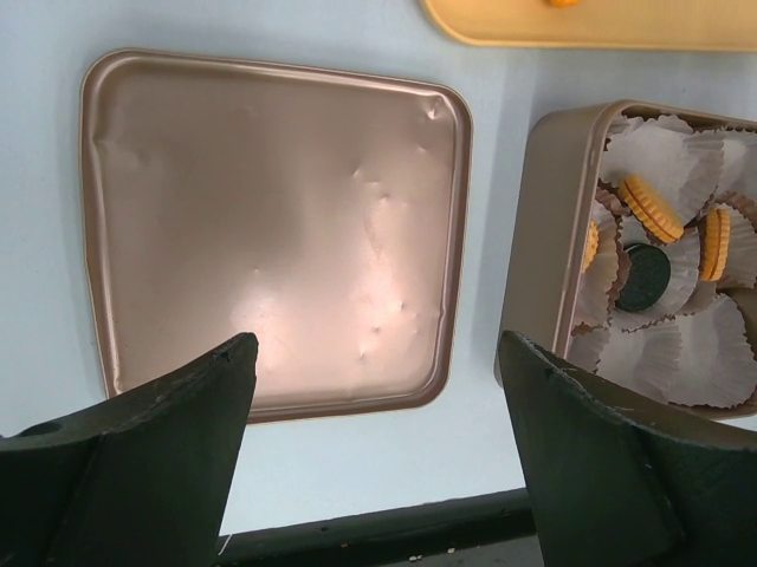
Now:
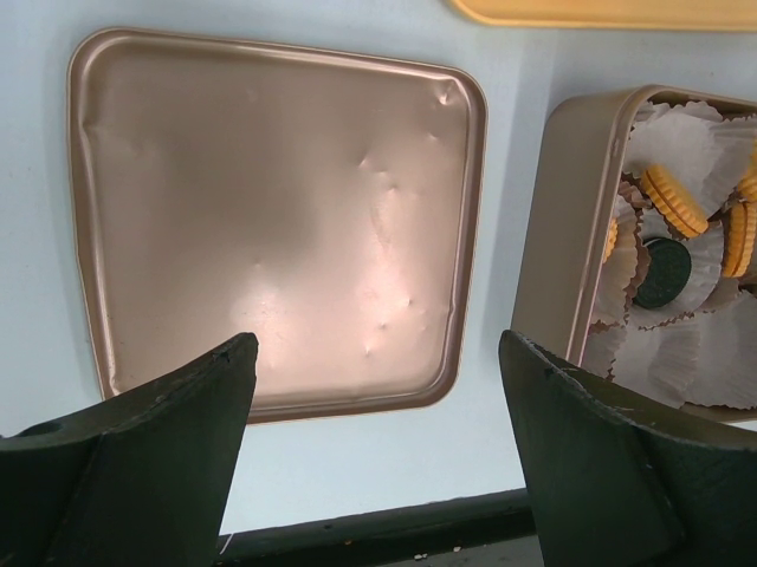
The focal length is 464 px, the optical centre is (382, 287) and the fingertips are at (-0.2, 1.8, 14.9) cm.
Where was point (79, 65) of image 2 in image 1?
[91, 84]
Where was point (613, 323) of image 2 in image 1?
[596, 325]
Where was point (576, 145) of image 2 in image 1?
[556, 156]
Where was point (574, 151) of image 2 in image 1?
[554, 162]
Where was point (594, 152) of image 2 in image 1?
[572, 163]
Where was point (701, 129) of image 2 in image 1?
[676, 141]
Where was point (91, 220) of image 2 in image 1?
[99, 228]
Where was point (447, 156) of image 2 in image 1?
[436, 167]
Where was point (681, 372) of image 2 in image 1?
[664, 373]
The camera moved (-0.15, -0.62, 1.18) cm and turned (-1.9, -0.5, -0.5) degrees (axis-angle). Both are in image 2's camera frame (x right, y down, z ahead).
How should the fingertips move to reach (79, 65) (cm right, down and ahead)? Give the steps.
Same point in image 1: (91, 84)
Lens distortion: small
Corrected for the turn = (91, 84) rotated by (1.9, 0.5, 0.5) degrees = (94, 64)
Disparity in x = 94 - 79 = 15 px
Pixels from centre = 94 - 382 = -288 px
Depth = (focal length · move right - pixels from centre · move ahead) / disparity = (464 · (-0.15) - (-288) · 1.18) / 15 = (-69.6 - (-339.84)) / 15 = 270.24 / 15 = 18.0 cm
Right of the camera ≈ -11.9 cm
Down from the camera ≈ -8.7 cm
From the fingertips = (right, down, depth) - fingertips = (-11.9, -8.7, 18.0) - (-0.2, 1.8, 14.9) = (-11.7, -10.5, 3.1) cm
Between the fingers? no
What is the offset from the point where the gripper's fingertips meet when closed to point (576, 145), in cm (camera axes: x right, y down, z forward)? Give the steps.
Same point in image 1: (556, 156)
Lens distortion: small
Corrected for the turn = (556, 156) rotated by (1.9, 0.5, 0.5) degrees = (564, 140)
Disparity in x = 564 - 576 = -12 px
Pixels from centre = 564 - 382 = 182 px
Depth = (focal length · move right - pixels from centre · move ahead) / disparity = (464 · (-0.15) - 182 · 1.18) / (-12) = (-69.6 - 214.76) / (-12) = -284.36 / (-12) = 23.7 cm
Right of the camera = (x - centre x) · depth / focal length = (576 - 382) · 23.7 / 464 = 9.9 cm
Down from the camera = (y - centre y) · depth / focal length = (145 - 287) · 23.7 / 464 = -7.3 cm
From the fingertips = (right, down, depth) - fingertips = (9.9, -7.3, 23.7) - (-0.2, 1.8, 14.9) = (10.1, -9.1, 8.8) cm
Between the fingers? no
